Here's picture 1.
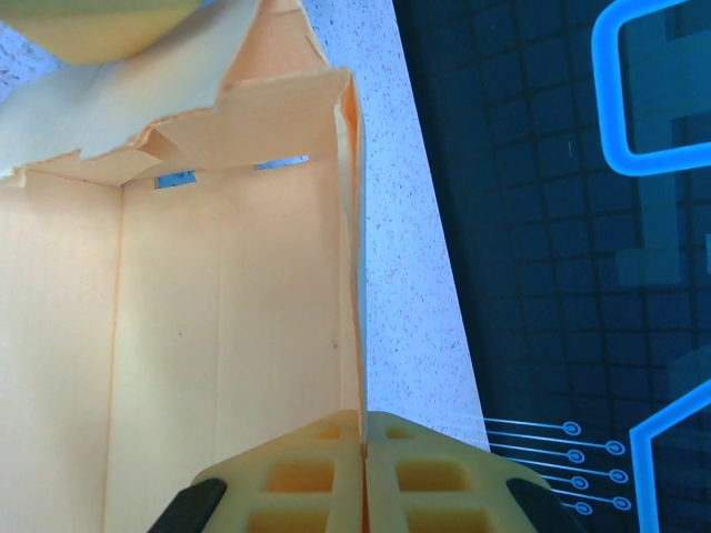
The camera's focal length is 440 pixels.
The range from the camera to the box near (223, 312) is 14.5 cm.
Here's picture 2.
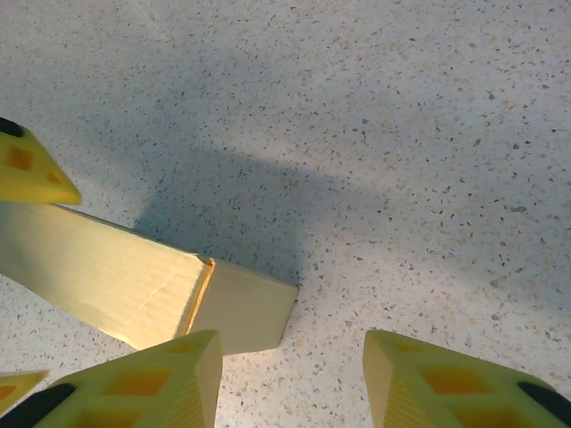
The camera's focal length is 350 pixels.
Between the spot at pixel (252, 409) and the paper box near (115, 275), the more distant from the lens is the spot at pixel (252, 409).
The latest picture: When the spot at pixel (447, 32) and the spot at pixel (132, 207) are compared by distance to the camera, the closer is the spot at pixel (447, 32).
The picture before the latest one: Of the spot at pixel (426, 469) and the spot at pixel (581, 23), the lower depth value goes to the spot at pixel (426, 469).
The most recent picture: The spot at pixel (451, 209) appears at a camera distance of 20.6 cm.
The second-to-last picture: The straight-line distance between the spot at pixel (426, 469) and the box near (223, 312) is 9.4 cm.
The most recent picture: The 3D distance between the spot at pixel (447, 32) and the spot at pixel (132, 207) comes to 27.6 cm.
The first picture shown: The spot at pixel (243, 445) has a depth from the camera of 14.0 cm.
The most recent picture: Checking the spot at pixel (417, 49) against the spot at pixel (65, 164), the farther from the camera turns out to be the spot at pixel (65, 164).
